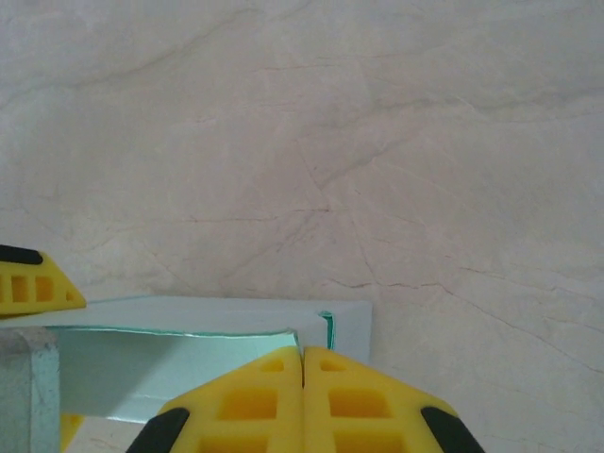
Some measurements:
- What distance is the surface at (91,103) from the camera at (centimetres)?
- I'd say 32.2 centimeters.
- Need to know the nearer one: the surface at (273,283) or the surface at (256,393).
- The surface at (256,393) sits closer.
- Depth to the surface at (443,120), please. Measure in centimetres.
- 24.2 centimeters or so.
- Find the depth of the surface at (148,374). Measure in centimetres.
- It's roughly 13.7 centimeters from the lens.
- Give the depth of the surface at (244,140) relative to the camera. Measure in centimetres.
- 27.5 centimeters or so.
